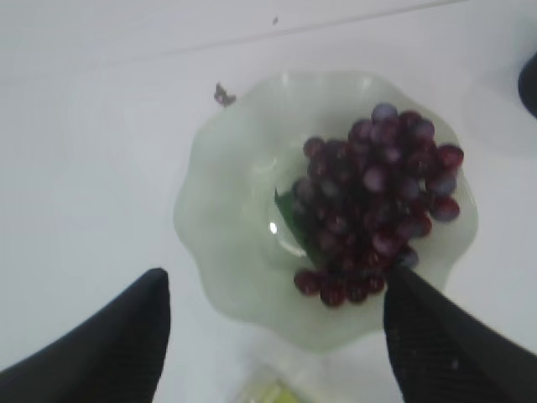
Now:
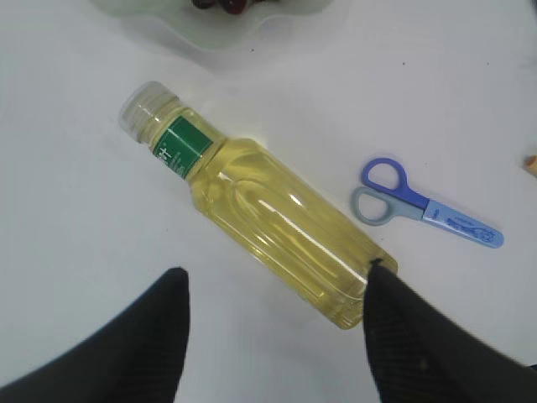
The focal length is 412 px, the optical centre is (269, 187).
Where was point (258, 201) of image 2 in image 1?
out of view
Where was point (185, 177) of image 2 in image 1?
out of view
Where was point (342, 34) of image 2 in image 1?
hidden
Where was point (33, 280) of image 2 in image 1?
out of view
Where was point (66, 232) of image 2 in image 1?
out of view
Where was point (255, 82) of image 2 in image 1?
[351, 374]
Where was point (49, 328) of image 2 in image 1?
out of view
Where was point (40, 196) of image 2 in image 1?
out of view
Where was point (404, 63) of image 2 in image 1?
hidden
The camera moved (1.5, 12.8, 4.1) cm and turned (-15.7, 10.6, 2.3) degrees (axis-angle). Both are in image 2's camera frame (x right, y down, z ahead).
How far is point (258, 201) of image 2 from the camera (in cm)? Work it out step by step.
Same point in image 1: out of view, so can't triangulate
Estimated depth ≈ 25.7 cm
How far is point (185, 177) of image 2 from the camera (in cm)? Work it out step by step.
Same point in image 1: out of view, so can't triangulate
Estimated depth ≈ 26.9 cm
